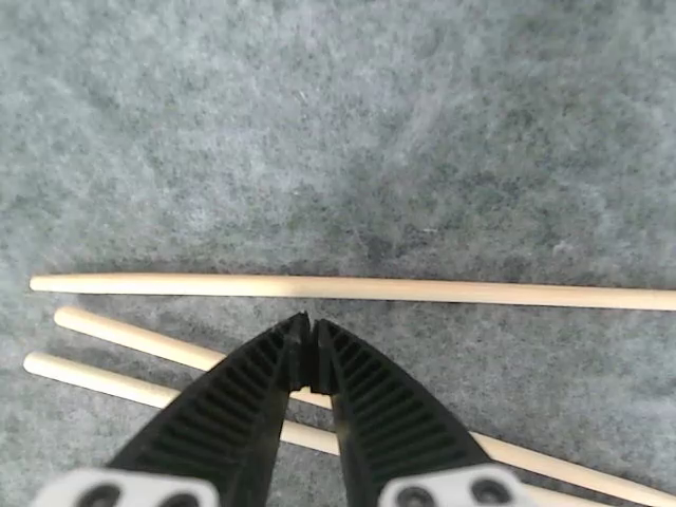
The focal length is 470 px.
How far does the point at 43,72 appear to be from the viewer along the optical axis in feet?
0.387

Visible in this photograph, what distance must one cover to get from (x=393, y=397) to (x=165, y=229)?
7.4 cm

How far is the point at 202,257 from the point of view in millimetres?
128

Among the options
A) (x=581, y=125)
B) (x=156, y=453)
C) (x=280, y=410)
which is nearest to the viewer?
(x=156, y=453)

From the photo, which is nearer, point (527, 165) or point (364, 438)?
point (364, 438)

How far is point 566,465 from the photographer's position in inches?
5.58

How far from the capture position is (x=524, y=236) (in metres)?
0.129

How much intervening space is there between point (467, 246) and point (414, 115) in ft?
0.123

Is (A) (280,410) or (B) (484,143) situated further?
(B) (484,143)

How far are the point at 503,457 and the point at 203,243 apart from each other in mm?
105

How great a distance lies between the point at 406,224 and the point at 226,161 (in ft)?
0.164

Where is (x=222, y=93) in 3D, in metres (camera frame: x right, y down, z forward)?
(-0.032, -0.041, 0.121)

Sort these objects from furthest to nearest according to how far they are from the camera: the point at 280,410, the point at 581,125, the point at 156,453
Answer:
the point at 581,125, the point at 280,410, the point at 156,453

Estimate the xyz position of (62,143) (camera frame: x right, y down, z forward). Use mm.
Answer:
(-73, -28, 121)

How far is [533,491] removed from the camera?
0.470ft

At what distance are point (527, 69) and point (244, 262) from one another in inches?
3.49

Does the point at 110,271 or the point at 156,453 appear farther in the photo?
the point at 110,271

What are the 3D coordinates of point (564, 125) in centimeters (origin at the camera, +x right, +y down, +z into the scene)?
(5.6, -3.3, 12.4)

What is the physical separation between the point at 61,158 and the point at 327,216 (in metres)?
0.069

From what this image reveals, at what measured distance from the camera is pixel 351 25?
0.389 feet

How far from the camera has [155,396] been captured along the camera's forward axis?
0.435 ft

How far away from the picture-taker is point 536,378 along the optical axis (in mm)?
138

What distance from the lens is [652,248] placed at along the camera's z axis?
0.131m
